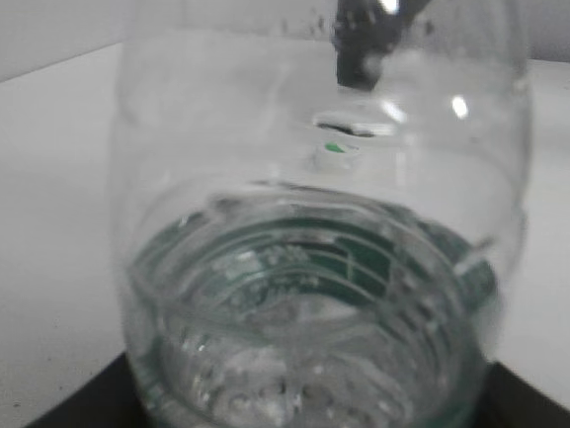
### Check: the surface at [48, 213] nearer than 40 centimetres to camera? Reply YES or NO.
YES.

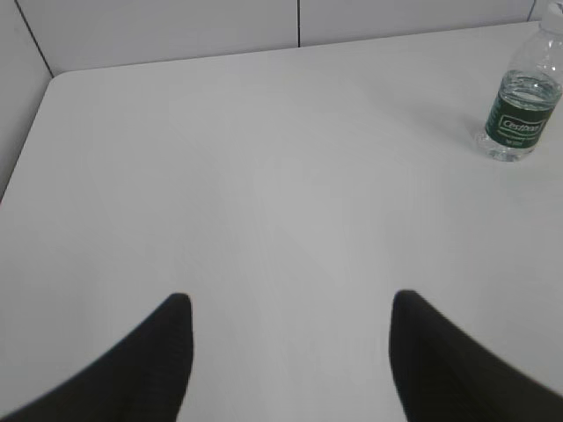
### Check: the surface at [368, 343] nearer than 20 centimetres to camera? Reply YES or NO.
NO.

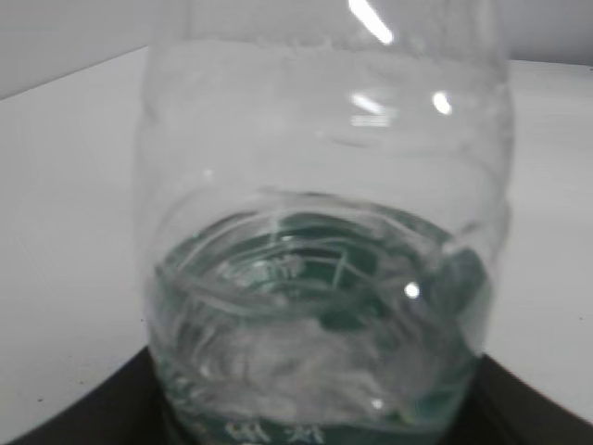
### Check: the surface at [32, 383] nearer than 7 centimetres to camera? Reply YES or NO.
NO.

